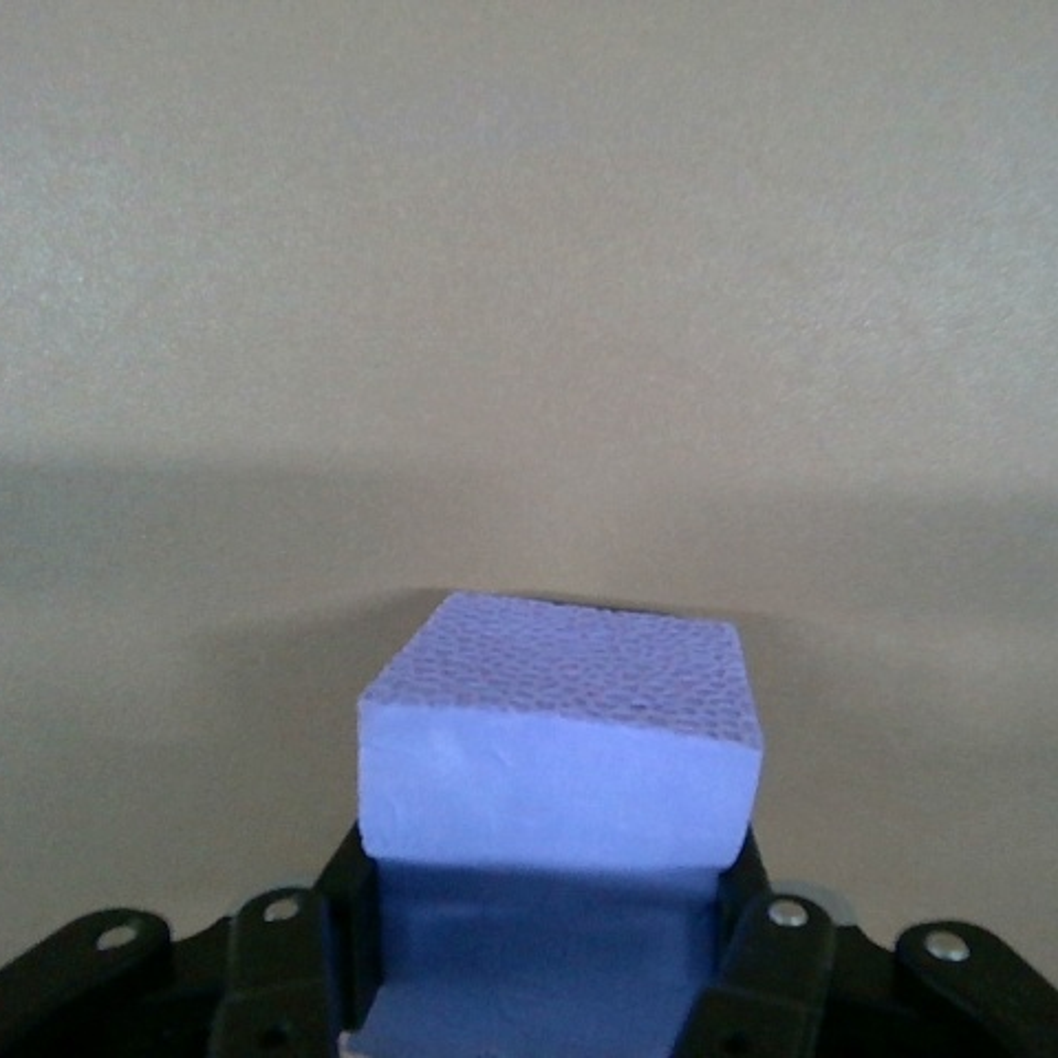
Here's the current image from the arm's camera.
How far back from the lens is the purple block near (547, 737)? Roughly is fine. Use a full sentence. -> The photo places the purple block near (547, 737) at a depth of 13 cm.
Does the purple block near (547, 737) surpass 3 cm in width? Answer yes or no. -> Yes
